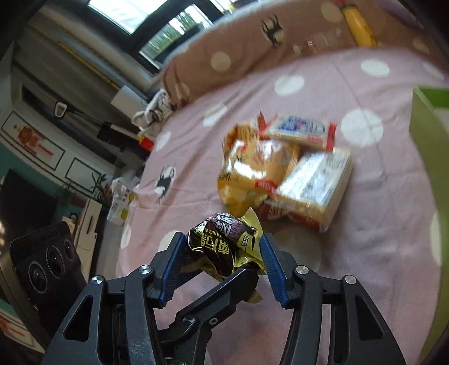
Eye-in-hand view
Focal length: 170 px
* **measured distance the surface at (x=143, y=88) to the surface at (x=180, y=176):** 1162 mm
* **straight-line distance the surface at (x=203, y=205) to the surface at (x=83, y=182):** 2311 mm
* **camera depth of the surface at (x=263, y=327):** 136 mm
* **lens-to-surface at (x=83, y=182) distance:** 1721 mm
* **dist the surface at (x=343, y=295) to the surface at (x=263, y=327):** 124 mm
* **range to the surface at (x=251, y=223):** 137 mm
